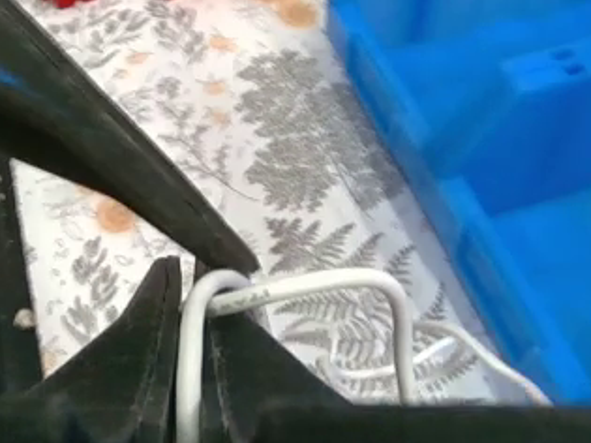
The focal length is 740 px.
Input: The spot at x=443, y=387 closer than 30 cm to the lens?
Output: No.
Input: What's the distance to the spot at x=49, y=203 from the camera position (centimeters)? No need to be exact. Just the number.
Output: 46
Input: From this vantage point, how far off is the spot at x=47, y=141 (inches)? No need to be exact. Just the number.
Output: 4
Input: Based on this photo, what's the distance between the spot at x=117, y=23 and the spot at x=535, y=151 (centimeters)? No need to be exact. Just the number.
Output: 33
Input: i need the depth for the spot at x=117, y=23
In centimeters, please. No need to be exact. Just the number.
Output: 56
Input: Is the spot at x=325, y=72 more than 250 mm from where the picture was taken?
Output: Yes.
